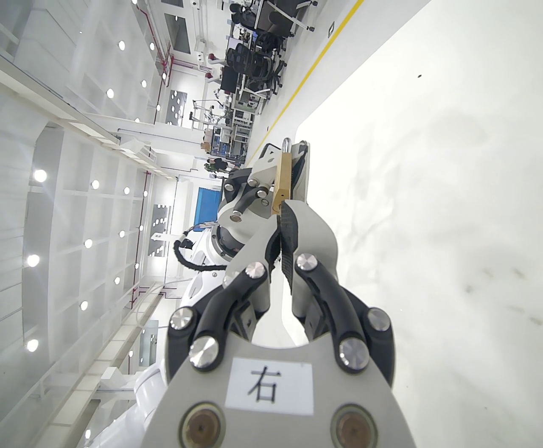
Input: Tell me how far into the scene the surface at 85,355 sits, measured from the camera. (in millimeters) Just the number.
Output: 3926
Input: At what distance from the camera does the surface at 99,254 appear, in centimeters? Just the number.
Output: 440.2
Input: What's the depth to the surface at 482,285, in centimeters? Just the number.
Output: 15.8
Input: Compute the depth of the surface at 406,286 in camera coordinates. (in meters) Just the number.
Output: 0.228
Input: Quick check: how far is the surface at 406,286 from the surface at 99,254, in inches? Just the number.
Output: 238.3
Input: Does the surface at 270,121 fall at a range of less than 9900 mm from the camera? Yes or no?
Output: Yes
